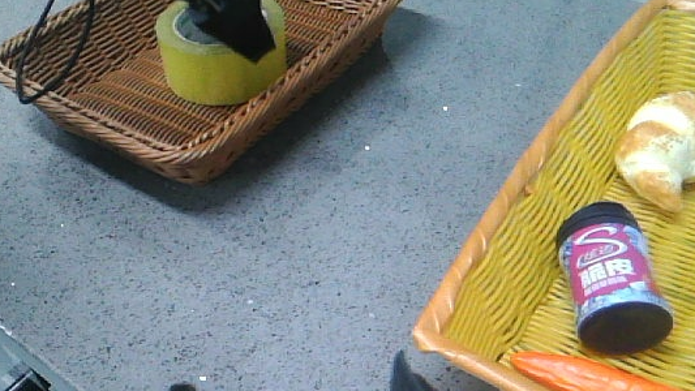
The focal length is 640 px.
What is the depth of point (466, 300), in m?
0.343
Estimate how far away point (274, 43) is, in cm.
51.6
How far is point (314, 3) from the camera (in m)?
0.669
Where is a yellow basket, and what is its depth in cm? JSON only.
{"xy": [501, 301], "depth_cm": 36.8}
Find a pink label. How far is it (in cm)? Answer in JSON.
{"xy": [605, 253], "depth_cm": 36.2}
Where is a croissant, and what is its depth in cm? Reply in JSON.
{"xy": [660, 155], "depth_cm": 42.3}
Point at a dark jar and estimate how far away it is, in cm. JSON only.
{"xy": [622, 314], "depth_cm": 34.0}
